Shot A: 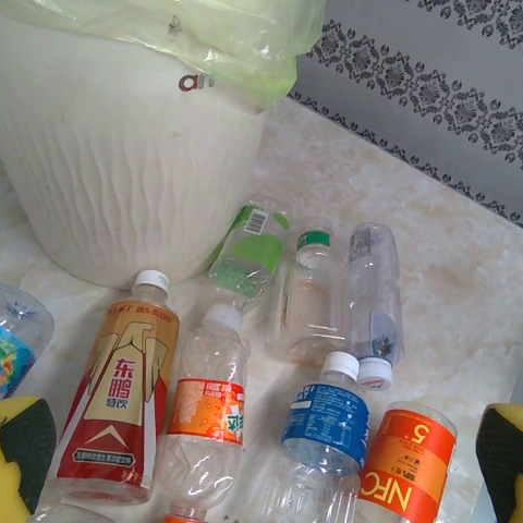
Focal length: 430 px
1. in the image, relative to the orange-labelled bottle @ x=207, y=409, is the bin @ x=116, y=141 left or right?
left
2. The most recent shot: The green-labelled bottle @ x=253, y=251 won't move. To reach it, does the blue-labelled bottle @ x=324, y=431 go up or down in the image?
up
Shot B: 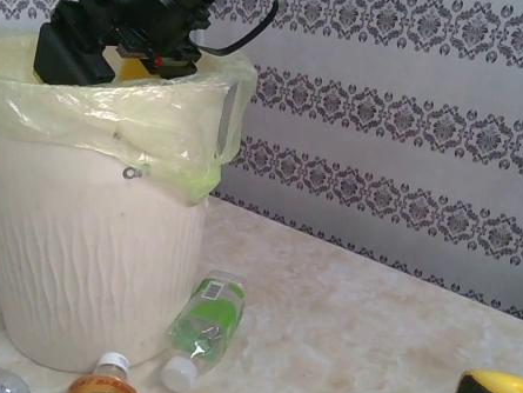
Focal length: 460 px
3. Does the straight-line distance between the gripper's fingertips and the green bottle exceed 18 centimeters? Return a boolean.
true
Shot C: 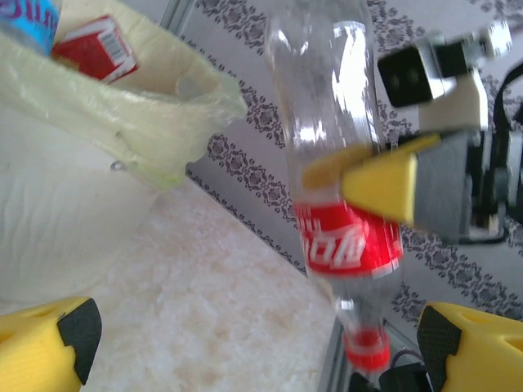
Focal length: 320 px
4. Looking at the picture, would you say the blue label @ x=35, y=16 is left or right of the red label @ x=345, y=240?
left
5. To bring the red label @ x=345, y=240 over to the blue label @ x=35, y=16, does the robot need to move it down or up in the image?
up
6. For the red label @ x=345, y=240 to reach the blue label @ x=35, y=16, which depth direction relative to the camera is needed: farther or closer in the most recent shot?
farther
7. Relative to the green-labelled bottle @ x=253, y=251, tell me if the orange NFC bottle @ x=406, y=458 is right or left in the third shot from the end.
right
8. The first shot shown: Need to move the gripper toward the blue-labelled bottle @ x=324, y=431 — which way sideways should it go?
right
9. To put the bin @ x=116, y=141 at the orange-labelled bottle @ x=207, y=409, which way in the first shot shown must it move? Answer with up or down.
down
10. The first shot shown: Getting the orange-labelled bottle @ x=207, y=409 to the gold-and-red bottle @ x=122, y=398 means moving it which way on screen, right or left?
left
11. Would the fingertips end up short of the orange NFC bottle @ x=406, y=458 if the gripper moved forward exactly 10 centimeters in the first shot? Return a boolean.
true
